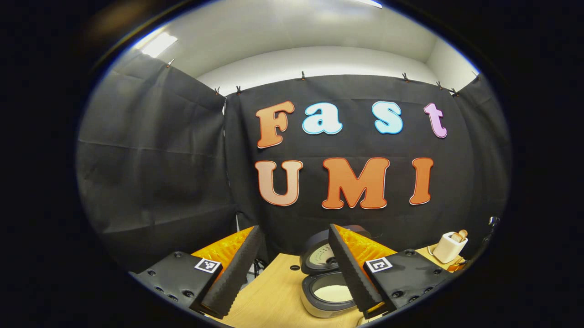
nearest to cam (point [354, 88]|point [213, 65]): Point [354, 88]
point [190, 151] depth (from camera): 69cm
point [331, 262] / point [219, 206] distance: 77cm
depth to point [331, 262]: 38cm
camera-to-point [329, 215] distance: 76cm
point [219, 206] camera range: 85cm
